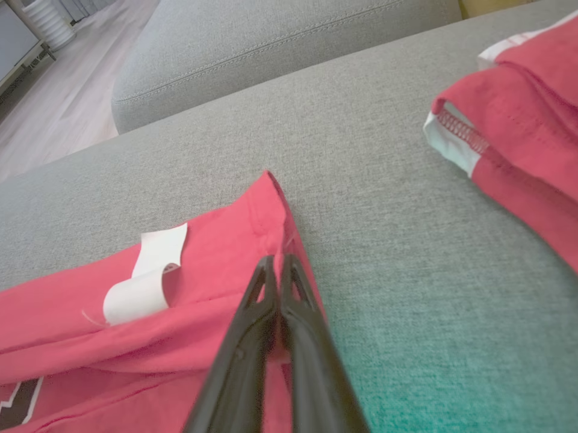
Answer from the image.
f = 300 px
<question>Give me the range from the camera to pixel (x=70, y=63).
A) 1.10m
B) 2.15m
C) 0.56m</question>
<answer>B</answer>
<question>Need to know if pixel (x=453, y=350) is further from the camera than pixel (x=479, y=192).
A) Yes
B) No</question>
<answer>B</answer>
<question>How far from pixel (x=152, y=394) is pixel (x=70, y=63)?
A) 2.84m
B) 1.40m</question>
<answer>A</answer>
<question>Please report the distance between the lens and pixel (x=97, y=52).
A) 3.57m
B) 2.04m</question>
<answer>B</answer>
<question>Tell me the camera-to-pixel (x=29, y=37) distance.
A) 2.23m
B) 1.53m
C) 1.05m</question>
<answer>A</answer>
